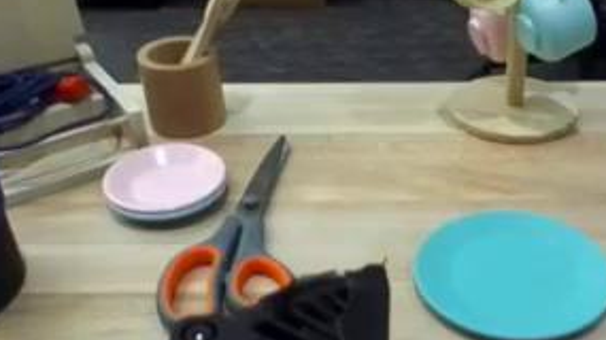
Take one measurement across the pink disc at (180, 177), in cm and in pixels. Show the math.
Actual size ≈ 7.9 cm
Edge pixels: (105, 177), (224, 177)
Size in pixels = 224 − 105 = 119 px
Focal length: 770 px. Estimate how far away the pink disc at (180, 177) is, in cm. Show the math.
Distance from the camera = focal length × actual size ÷ size in pixels = 770 × 7.9 ÷ 119 = 51.1 cm
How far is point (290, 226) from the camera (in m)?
0.497
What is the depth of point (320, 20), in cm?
300.1
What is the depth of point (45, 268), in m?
0.463
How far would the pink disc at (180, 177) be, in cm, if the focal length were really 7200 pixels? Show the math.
Distance from the camera = focal length × actual size ÷ size in pixels = 7200 × 7.9 ÷ 119 = 478.0 cm
